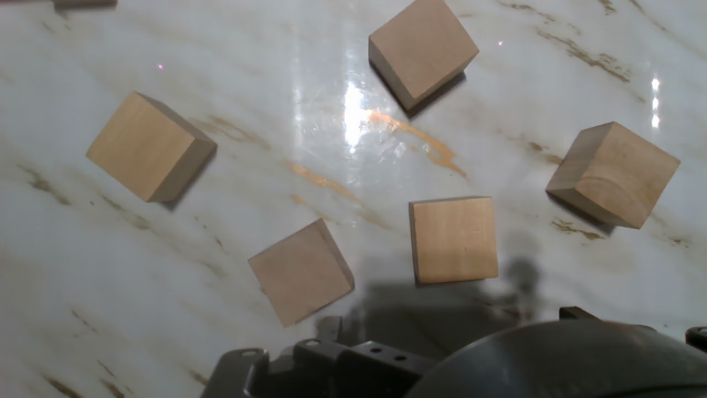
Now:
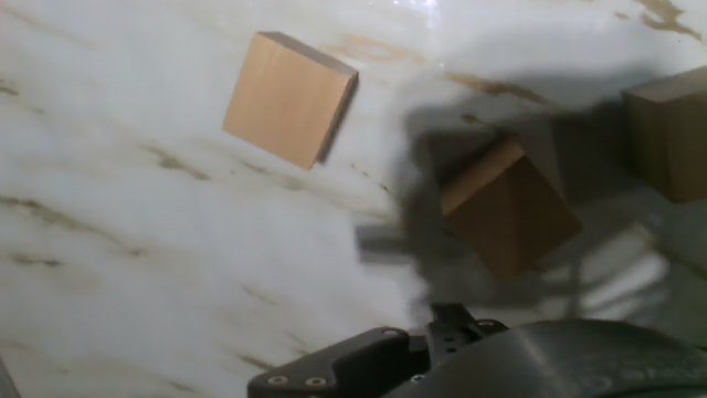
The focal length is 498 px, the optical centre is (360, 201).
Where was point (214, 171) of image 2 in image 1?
[76, 199]
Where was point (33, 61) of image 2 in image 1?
out of view
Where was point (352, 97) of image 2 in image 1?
[208, 163]
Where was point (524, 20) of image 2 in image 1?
[345, 136]
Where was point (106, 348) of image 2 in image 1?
out of view
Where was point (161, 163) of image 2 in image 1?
[33, 183]
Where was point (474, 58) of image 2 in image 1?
[306, 154]
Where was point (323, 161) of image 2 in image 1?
[171, 209]
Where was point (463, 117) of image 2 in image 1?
[292, 197]
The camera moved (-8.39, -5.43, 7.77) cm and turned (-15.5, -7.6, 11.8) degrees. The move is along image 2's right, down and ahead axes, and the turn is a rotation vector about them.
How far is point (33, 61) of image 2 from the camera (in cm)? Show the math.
Same point in image 1: out of view, so can't triangulate
Depth by eye ≈ 35.7 cm
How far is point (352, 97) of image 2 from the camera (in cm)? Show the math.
Same point in image 1: (208, 163)
Lens distortion: small
Without the rotation = (208, 163) rotated by (15.5, 7.6, -11.8) degrees = (253, 52)
Disparity in x = 253 − 352 = -99 px
Pixels from centre = 253 − 360 = -107 px
Depth = (focal length × move right − pixels from centre × move ahead) ÷ disparity = (498 × (-8.39) − (-107) × 7.77) ÷ (-99) = (-4178.22 − (-831.39)) ÷ (-99) = -3346.83 ÷ (-99) = 33.8 cm
